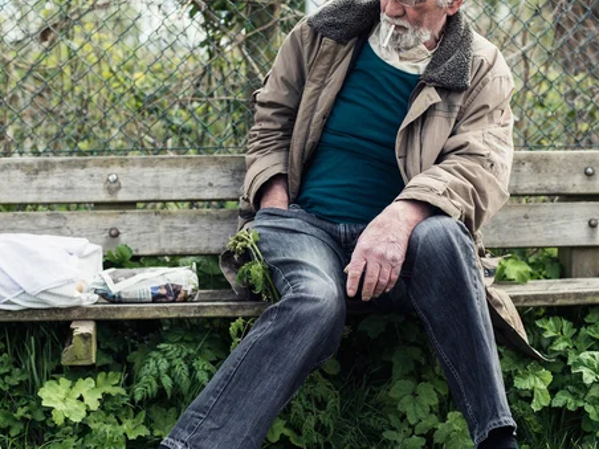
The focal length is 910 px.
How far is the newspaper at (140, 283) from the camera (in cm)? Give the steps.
Endpoints: (93, 288), (198, 281)
Actual size: about 34.9 cm
Size in pixels = sqrt((198 - 93)^2 + (288 - 281)^2) = 105 px
Depth = focal length * actual size / size in pixels = 910 * 34.9 / 105 = 302.5 cm
